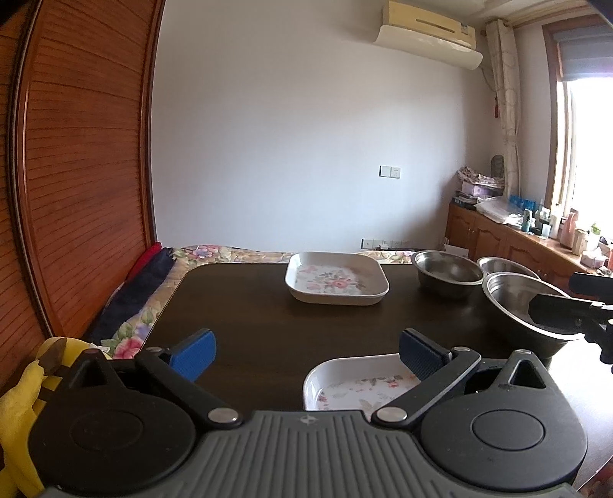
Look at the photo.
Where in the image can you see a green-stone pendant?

no green-stone pendant in view

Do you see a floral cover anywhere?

yep

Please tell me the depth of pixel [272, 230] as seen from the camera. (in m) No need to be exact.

approximately 2.1 m

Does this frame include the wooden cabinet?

yep

